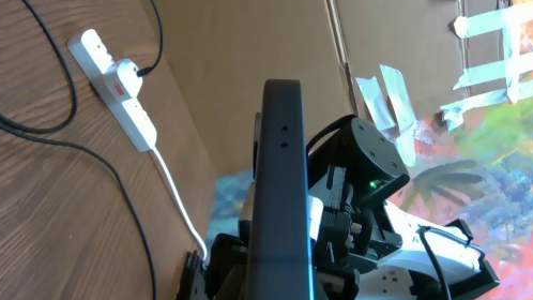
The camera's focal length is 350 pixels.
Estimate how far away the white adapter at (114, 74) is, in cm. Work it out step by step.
Real size ≈ 20.0 cm
Endpoints: (85, 31), (156, 137)
Size in the image = √((156 - 85)² + (137 - 31)²) = 128 px
Depth = focal length × real size / size in the image = 350 × 20.0 / 128 = 54.7 cm
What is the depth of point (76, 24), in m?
0.524
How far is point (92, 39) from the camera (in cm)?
50.3
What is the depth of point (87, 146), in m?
0.459
